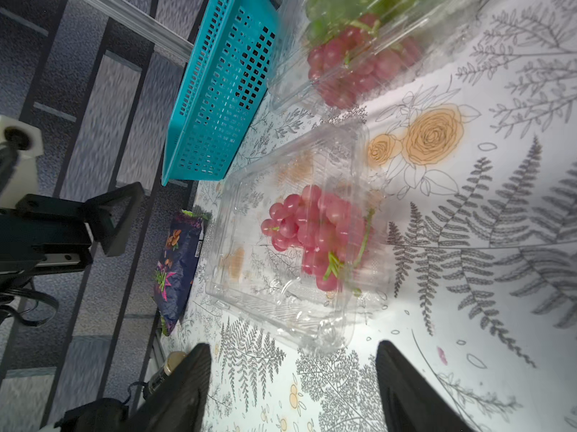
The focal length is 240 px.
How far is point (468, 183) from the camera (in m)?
0.14
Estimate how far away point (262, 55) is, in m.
0.38
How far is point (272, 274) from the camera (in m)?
0.29
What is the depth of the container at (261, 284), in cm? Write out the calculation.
Real size ≈ 24.1 cm
Opposite edges: (274, 151), (314, 351)
Apparent size = √((314 − 274)² + (351 − 151)²) = 204 px
Distance = focal length × real size / apparent size = 240 × 24.1 / 204 = 28.4 cm
